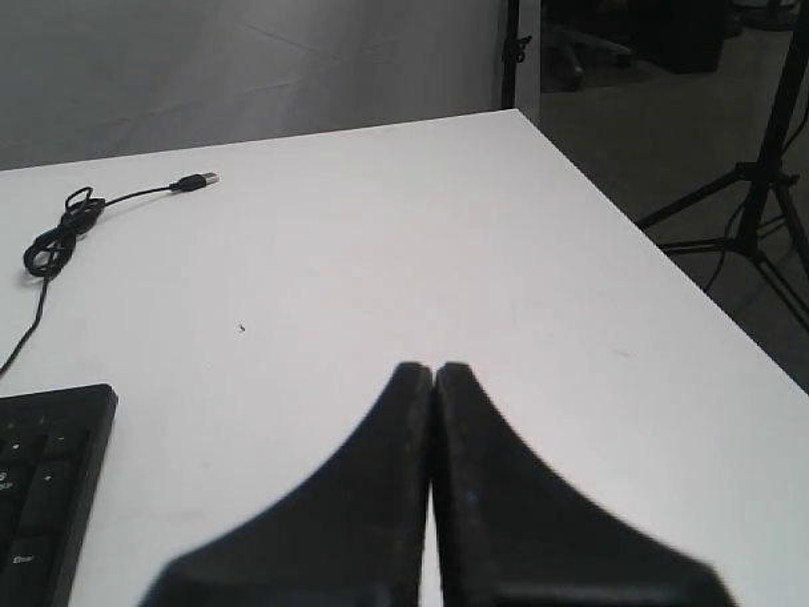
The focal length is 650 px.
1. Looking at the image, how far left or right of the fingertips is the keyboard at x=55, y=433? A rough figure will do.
18 cm left.
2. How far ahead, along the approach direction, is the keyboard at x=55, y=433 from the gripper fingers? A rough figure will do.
17 cm.
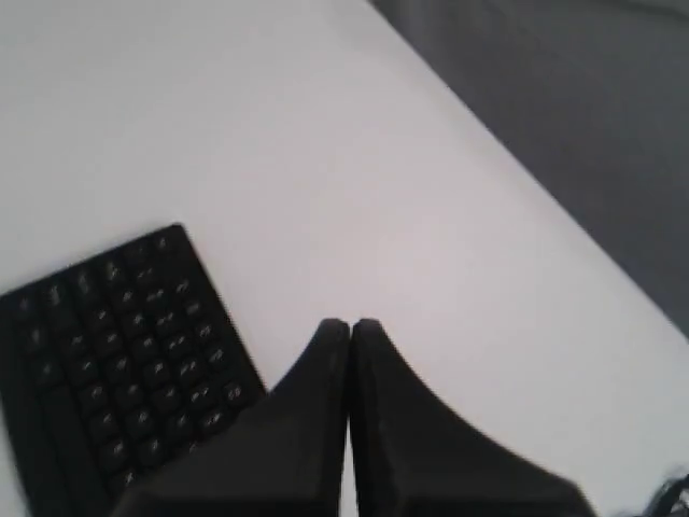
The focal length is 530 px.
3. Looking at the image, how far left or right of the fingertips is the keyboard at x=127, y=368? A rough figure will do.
14 cm left.
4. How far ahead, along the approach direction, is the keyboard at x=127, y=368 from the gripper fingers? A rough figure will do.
20 cm.
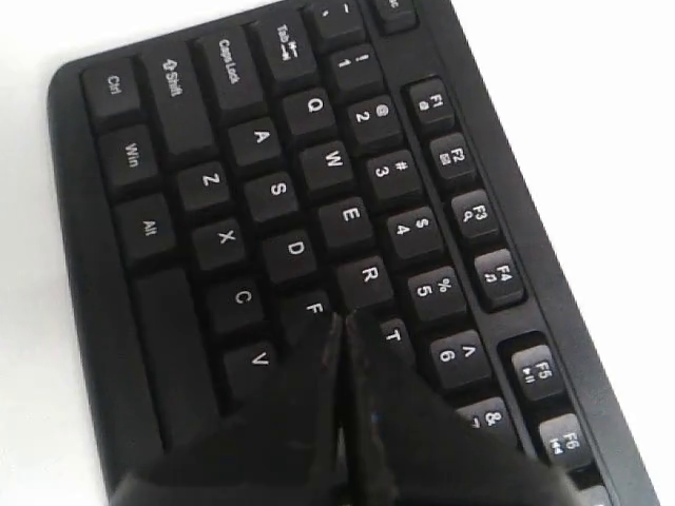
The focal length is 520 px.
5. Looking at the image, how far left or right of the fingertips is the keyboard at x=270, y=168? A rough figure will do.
2 cm left.
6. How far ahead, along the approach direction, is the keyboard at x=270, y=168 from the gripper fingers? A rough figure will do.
6 cm.
